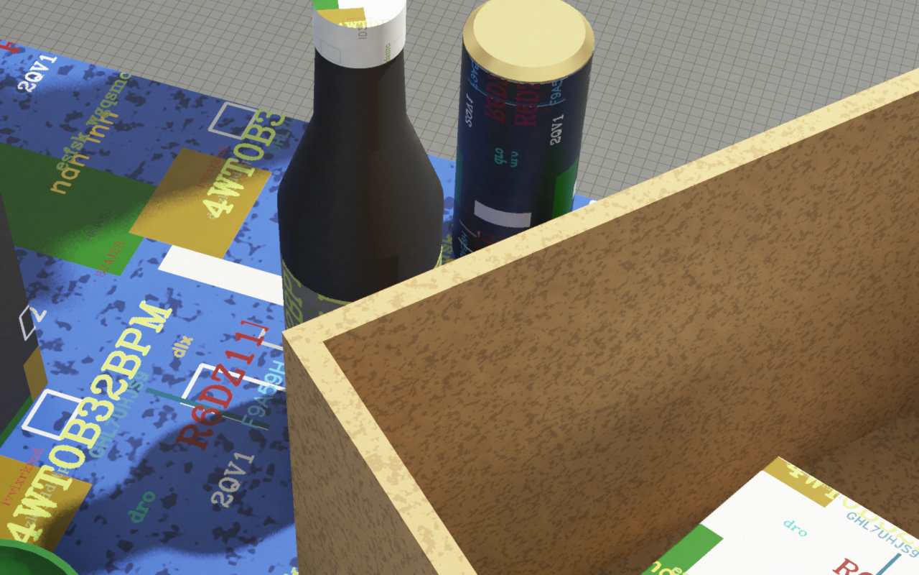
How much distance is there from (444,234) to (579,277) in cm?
28.1

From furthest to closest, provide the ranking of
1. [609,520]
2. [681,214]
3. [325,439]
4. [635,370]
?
[609,520] → [635,370] → [681,214] → [325,439]

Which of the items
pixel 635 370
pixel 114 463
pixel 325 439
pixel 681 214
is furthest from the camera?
pixel 114 463

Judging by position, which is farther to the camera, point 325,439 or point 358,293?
point 358,293

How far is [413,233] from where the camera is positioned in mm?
583

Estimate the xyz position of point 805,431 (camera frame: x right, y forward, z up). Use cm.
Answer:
(13.9, 67.0, -5.8)

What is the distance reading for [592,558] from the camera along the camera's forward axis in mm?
648

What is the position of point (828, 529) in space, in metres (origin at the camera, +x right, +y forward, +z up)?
(0.119, 0.541, -0.078)

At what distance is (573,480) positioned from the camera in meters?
0.592

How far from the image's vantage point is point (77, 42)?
70.39 inches

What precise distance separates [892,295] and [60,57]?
17.34 inches

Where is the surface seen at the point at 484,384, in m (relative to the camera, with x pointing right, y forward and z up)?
(0.008, 0.513, -0.030)

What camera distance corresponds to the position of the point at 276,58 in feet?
5.853

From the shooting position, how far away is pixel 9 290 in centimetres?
65.2

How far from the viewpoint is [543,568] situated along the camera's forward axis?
63.0 centimetres

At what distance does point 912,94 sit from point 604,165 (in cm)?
117.5

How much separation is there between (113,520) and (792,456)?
276mm

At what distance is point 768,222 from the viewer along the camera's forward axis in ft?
1.756

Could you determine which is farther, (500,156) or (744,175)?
(500,156)

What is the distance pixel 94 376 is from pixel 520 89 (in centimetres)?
22.2

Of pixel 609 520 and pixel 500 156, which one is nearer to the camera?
pixel 609 520

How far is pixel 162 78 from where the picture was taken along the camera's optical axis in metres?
1.757

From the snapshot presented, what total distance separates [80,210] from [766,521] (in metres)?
0.378
